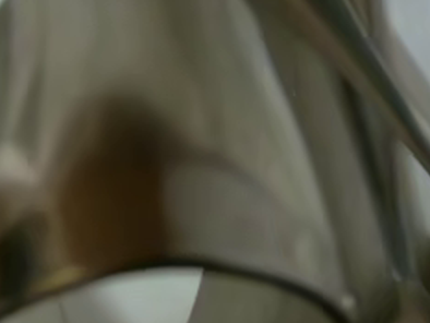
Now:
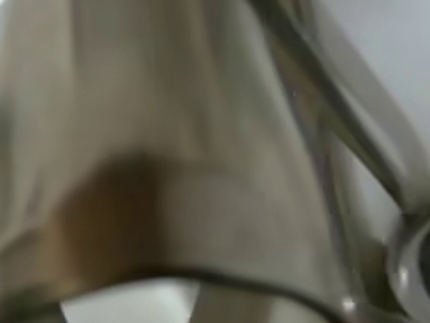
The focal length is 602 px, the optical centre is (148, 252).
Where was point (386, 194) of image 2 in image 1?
out of view
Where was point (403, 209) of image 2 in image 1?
out of view
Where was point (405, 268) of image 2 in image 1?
out of view
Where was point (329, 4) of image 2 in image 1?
[400, 33]
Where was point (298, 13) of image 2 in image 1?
[373, 40]
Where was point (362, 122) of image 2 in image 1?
[423, 132]
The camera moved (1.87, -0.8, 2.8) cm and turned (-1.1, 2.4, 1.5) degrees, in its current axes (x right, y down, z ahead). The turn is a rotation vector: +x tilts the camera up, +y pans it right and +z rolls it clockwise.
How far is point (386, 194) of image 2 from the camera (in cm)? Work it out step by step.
In image 1: out of view, so can't triangulate
Estimated depth ≈ 16.4 cm
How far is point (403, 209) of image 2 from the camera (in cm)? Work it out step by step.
In image 1: out of view, so can't triangulate
Estimated depth ≈ 16.6 cm
